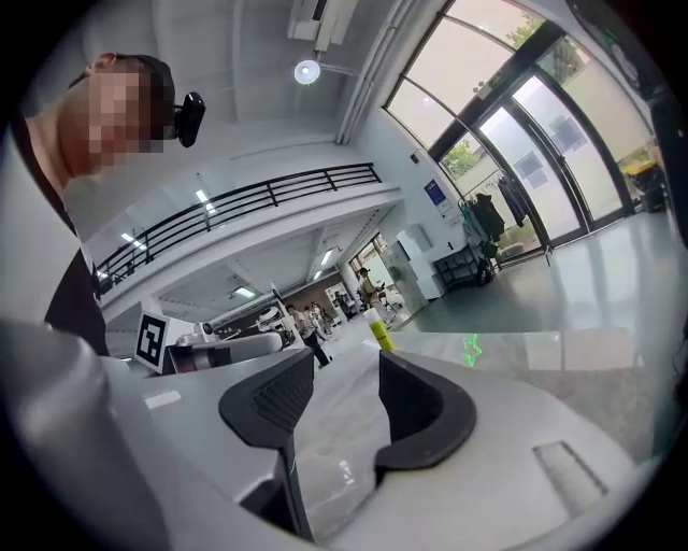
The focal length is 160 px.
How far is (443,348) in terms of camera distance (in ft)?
1.691

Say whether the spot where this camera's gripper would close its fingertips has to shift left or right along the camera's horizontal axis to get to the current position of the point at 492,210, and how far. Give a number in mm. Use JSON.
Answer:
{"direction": "right", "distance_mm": 2313}

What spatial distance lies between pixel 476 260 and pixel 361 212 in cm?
241.1

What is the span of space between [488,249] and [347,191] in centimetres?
279.1

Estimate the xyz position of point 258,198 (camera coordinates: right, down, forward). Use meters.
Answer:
(-1.662, -1.394, 2.702)

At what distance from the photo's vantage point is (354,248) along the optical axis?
548.2cm

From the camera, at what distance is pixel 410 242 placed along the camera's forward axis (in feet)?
11.146

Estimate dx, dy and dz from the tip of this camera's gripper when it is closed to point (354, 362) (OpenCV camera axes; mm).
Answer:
(49, 428, 697)

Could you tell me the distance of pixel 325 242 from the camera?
179.69 inches

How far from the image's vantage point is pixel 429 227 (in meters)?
3.201

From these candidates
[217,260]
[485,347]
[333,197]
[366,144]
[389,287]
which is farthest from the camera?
[389,287]

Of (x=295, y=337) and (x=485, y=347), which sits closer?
(x=485, y=347)

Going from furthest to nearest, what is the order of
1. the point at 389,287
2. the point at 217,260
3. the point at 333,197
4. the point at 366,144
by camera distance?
the point at 389,287, the point at 366,144, the point at 333,197, the point at 217,260

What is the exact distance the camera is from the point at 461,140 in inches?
80.75

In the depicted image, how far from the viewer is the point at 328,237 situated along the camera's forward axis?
4321 mm

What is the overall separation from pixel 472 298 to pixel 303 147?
190.24 inches

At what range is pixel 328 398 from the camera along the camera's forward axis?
1.850ft

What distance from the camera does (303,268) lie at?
5.110 meters

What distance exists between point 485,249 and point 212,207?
194.91 inches

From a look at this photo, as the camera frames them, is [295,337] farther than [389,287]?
No

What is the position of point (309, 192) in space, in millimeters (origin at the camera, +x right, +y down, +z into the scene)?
(-752, -1612, 3032)

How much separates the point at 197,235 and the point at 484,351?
3669 mm

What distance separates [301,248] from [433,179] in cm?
336.7

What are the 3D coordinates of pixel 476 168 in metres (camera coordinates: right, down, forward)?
(2.301, -1.834, 2.113)

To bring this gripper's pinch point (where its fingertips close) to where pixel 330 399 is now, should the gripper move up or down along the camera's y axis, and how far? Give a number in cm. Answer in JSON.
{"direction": "down", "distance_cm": 45.9}

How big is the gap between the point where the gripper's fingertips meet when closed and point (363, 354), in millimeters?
846

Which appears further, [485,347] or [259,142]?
[259,142]
